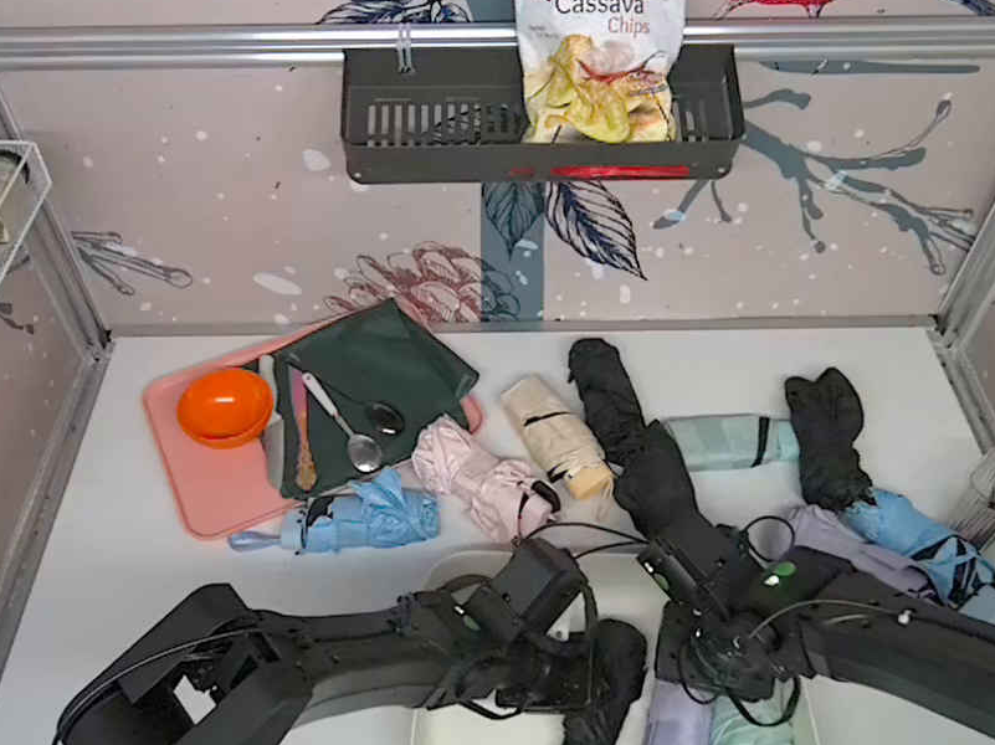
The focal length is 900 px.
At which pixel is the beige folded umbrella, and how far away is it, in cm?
(550, 433), 106.7 cm
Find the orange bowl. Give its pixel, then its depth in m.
(221, 409), 1.090 m
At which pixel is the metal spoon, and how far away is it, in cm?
(364, 452), 110.0 cm
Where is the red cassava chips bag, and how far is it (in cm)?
(601, 14), 84.0 cm
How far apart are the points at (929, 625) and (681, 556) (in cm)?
19.0
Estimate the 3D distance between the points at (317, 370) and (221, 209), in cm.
23.6
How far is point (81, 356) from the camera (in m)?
1.269
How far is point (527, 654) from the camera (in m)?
0.752
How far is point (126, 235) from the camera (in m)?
1.182
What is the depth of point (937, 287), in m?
1.251
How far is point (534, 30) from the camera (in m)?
0.868
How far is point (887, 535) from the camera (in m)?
0.976
